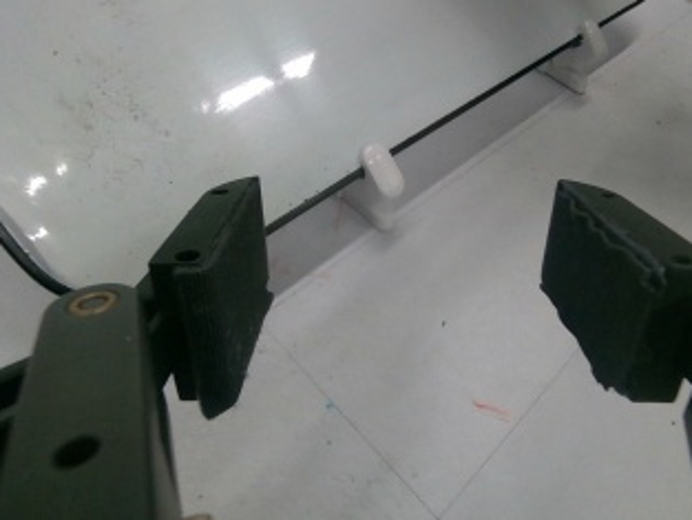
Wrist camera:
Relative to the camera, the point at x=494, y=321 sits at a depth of 188mm.
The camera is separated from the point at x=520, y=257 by 207mm.
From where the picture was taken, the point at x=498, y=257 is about 206mm away.
